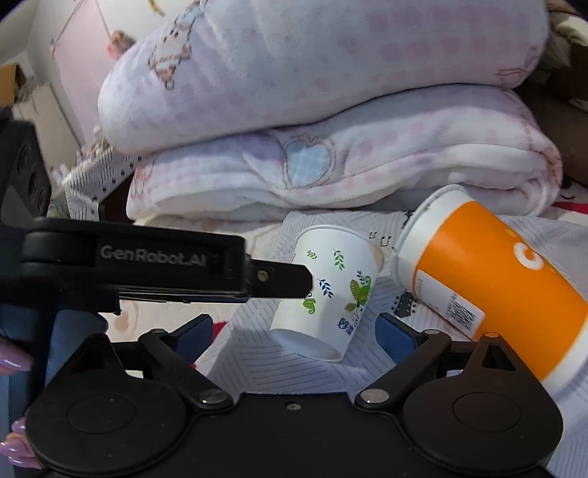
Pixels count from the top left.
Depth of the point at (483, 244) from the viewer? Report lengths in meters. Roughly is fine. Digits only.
0.12

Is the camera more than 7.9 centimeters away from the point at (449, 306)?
yes

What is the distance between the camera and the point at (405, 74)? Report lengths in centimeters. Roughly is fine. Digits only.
19

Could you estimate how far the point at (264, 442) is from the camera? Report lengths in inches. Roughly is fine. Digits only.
2

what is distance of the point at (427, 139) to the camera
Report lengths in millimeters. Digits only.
202

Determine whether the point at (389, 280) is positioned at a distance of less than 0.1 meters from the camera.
no

